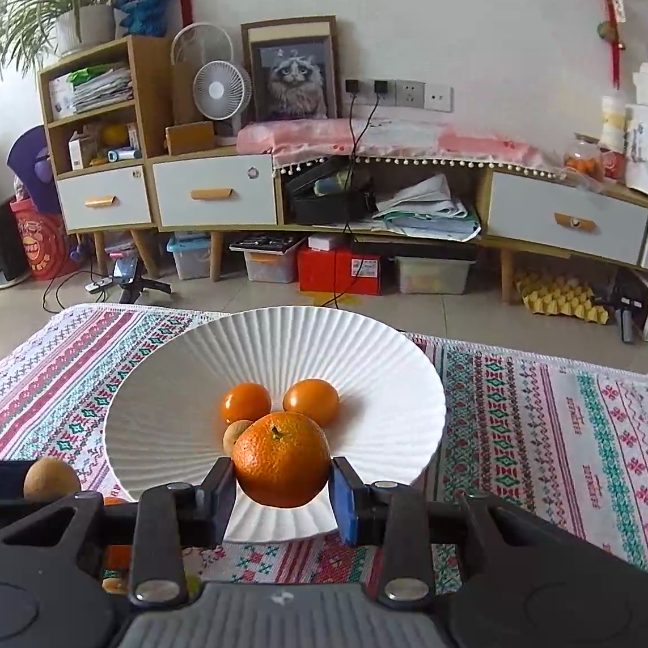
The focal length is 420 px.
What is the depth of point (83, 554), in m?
0.065
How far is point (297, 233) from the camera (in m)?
1.156
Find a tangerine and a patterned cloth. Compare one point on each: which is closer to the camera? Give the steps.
Tangerine: pixel (283, 464), depth ≈ 13.0 cm
Patterned cloth: pixel (623, 458), depth ≈ 22.8 cm
Comparison: 13.0 < 22.8
Answer: tangerine
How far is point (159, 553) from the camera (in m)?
0.067
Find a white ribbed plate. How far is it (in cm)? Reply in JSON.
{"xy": [163, 428], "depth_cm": 26.5}
